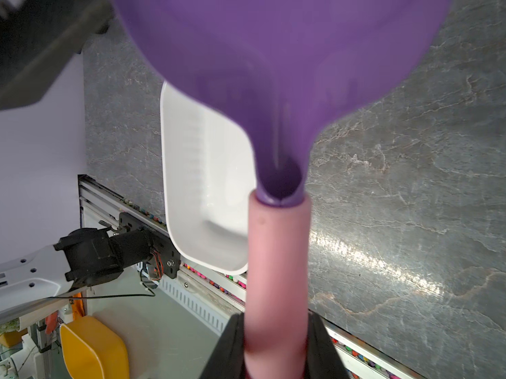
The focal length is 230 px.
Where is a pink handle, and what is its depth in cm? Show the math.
Position in the image: (275, 354)
Edges: (246, 300), (307, 302)
Size in pixels = √((307 − 246)² + (302 − 300)²) = 61 px
Physical size ≈ 1.8 cm
Depth = focal length × physical size ÷ size in pixels = 230 × 1.8 ÷ 61 = 6.8 cm
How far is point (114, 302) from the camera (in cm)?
59.6
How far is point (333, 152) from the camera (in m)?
0.27
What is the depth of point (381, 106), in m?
0.24
